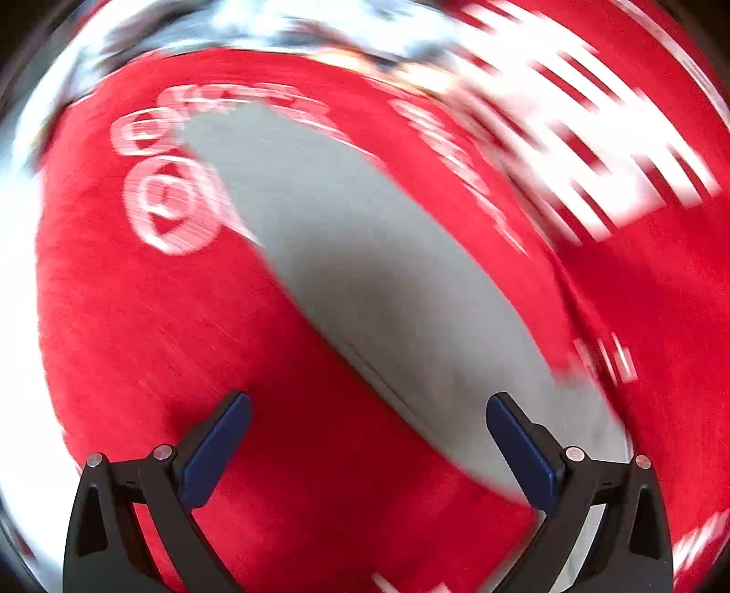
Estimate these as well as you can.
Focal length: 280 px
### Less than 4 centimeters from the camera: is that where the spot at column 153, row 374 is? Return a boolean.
False

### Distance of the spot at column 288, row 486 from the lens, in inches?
3.8 inches.

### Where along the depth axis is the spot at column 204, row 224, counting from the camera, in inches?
4.4 inches.

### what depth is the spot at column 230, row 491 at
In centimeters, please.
8.6 centimeters.

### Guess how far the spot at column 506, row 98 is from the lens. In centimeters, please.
24.0 centimeters.

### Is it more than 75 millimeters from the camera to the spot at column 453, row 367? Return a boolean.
True

